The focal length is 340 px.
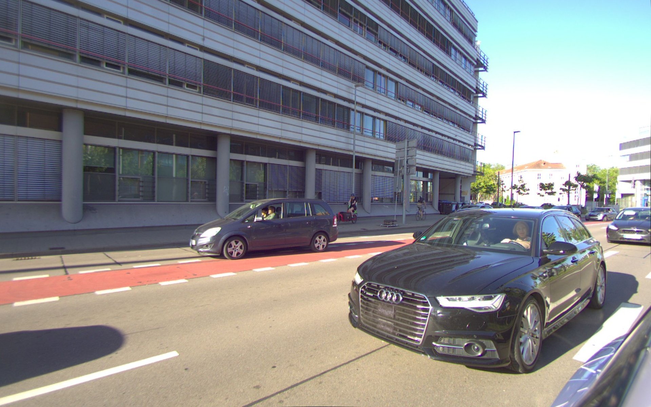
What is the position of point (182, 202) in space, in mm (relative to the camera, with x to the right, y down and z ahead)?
(-6348, 143, 15388)

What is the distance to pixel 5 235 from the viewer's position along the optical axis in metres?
10.7

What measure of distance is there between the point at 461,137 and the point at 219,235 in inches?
1326

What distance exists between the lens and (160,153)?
1506cm

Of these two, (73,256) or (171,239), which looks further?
(171,239)

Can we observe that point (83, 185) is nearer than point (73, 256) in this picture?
No

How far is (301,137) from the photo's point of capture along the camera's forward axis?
19.1 m

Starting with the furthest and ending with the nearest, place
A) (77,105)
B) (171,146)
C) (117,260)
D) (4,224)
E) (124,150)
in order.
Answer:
(171,146) → (124,150) → (77,105) → (4,224) → (117,260)

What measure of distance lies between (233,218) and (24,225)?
24.3 ft

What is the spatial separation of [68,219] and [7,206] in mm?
1701

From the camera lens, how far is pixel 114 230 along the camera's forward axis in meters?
12.8

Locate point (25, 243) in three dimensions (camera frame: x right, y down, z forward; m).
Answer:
(-8.61, 1.23, 9.79)

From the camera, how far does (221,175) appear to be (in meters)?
16.2

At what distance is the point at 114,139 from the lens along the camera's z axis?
13357 mm

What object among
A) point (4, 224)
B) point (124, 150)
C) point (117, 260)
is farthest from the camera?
point (124, 150)

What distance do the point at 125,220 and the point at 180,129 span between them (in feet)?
15.4

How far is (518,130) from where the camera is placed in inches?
1354

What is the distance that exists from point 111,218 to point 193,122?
5.01 m

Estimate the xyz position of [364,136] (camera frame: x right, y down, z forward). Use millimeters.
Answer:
(3006, -4251, 23440)

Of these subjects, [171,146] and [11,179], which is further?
[171,146]

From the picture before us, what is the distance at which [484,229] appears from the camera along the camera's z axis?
500 centimetres

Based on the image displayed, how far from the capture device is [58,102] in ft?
37.2

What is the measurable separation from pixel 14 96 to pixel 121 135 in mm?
3497
